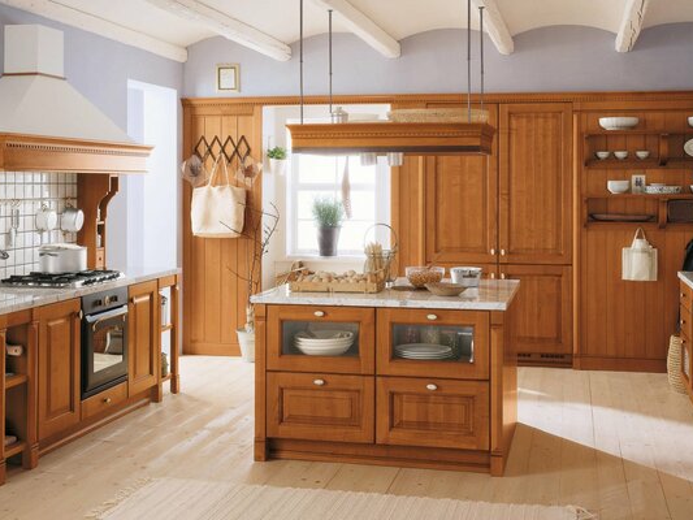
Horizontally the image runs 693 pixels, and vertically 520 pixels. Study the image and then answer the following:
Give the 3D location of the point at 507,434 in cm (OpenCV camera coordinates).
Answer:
(83, 90, 504)

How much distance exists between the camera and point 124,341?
18.9 feet

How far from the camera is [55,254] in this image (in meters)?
5.62

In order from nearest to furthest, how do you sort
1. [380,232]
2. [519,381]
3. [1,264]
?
[1,264]
[519,381]
[380,232]

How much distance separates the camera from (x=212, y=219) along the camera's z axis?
309 inches

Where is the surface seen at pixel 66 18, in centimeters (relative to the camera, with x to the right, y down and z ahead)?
(-177, -153, 621)

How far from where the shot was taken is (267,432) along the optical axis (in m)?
4.98

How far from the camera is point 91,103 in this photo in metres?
6.22

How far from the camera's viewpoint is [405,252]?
779 cm

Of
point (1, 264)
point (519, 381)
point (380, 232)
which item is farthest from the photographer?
point (380, 232)

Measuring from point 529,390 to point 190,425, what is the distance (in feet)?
7.88

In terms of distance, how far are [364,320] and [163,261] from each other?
3.70 meters

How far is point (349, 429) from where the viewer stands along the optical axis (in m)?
4.89

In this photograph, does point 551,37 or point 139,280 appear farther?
point 551,37

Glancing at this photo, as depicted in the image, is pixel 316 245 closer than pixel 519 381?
No

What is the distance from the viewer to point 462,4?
22.5 ft

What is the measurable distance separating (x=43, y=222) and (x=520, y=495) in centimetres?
321

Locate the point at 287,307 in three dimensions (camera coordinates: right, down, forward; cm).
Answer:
(-29, 24, 492)

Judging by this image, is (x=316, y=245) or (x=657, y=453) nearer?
(x=657, y=453)

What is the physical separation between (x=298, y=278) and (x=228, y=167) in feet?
10.1

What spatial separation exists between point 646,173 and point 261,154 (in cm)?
302

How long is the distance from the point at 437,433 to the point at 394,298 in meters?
0.70

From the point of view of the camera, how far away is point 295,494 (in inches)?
176
